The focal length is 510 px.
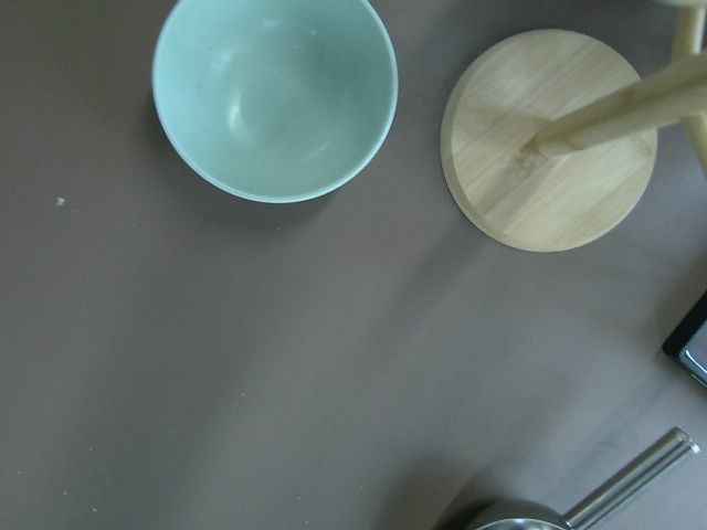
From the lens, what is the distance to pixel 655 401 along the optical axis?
0.372 meters

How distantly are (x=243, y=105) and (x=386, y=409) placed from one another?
22.6 centimetres

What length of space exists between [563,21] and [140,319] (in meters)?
0.351

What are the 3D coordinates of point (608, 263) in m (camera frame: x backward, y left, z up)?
(-0.363, -0.180, 0.000)

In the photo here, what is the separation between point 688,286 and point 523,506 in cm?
19.7

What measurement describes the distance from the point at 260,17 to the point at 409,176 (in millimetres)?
136

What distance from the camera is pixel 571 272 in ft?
1.186

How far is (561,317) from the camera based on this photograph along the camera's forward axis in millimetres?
363

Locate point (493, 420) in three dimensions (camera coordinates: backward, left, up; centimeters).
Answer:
(-36.3, -9.8, -11.1)

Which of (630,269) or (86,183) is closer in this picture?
(86,183)

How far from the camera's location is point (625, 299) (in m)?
0.366

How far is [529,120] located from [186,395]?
0.295m

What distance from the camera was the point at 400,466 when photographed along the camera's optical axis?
1.178ft

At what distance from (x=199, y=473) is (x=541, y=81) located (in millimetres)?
351

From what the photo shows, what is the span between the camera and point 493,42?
13.68 inches

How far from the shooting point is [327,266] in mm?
347

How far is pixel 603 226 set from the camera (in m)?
0.351

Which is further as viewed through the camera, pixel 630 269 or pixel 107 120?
pixel 630 269

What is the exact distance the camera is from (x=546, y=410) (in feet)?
1.199

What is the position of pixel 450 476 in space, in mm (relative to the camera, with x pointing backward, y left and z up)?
(-362, -68, -151)
